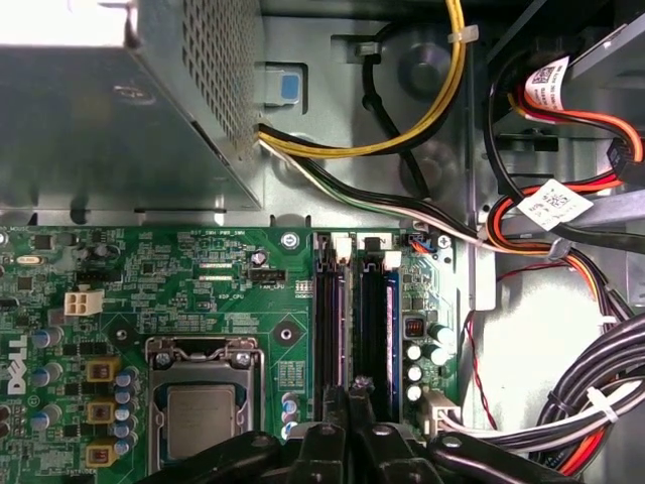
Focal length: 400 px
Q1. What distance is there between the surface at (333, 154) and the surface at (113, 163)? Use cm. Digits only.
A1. 8.5

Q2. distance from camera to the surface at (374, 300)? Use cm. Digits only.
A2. 17.6

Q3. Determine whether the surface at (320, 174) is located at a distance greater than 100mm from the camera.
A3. Yes.

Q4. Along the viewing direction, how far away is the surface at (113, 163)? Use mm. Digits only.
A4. 101

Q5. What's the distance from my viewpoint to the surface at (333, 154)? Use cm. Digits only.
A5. 16.1

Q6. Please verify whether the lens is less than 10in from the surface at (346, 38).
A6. Yes.

